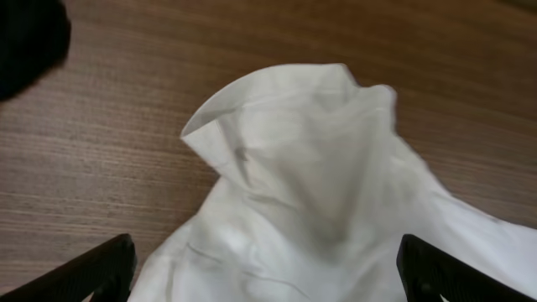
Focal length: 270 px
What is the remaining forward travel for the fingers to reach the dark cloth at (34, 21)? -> I'd say 101 millimeters.
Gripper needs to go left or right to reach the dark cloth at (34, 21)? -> The answer is left.
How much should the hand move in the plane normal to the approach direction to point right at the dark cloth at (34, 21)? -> Move 134 millimeters to the left and 71 millimeters up.
